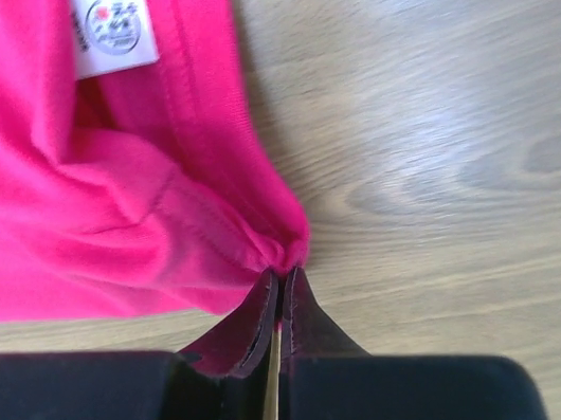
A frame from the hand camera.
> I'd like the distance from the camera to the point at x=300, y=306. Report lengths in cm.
10.4
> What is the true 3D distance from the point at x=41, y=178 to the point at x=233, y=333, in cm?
10.1
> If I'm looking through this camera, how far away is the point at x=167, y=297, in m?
0.179
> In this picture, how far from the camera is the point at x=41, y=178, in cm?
14.7
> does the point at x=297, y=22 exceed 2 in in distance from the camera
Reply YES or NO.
YES
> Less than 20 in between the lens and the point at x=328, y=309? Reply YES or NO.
YES
